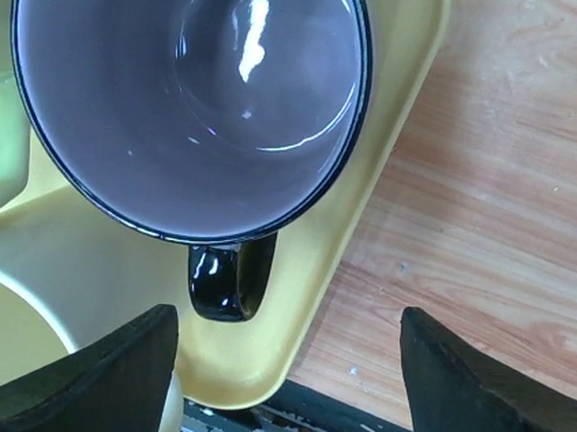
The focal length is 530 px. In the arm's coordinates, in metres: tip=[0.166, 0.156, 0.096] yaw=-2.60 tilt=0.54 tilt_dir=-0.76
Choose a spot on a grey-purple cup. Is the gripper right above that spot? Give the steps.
Grey-purple cup: at (194, 60)
Where the gripper would land: (323, 233)
Gap right in the picture ≈ -0.048 m
Gap up in the picture ≈ 0.069 m
Picture right, in the arm's axes = (cos(yaw), sin(yaw)) = (cos(-2.60), sin(-2.60)) = (-0.857, -0.516)
Picture up, in the arm's axes = (-sin(yaw), cos(yaw)) = (0.516, -0.857)
Move = gap right × picture right + gap up × picture up = -0.048 × (-0.857, -0.516) + 0.069 × (0.516, -0.857) = (0.077, -0.034) m
Goal = tip + move = (0.166, 0.156) + (0.077, -0.034) = (0.243, 0.122) m
Distance to move = √(0.077² + (-0.034)²) = 0.084 m
Lined up (within 0.02 m)? 0.084 ≥ 0.02, so no
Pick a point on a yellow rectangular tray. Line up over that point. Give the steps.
Yellow rectangular tray: at (233, 364)
Where the gripper would land: (323, 233)
Gap right in the picture ≈ -0.043 m
Gap up in the picture ≈ -0.069 m
Picture right, in the arm's axes = (cos(yaw), sin(yaw)) = (cos(-2.60), sin(-2.60)) = (-0.857, -0.516)
Picture up, in the arm's axes = (-sin(yaw), cos(yaw)) = (0.516, -0.857)
Move = gap right × picture right + gap up × picture up = -0.043 × (-0.857, -0.516) + (-0.069) × (0.516, -0.857) = (0.001, 0.081) m
Goal = tip + move = (0.166, 0.156) + (0.001, 0.081) = (0.167, 0.237) m
Distance to move = √(0.001² + 0.081²) = 0.081 m
Lined up before the move (within 0.02 m)? 0.081 ≥ 0.02, so no
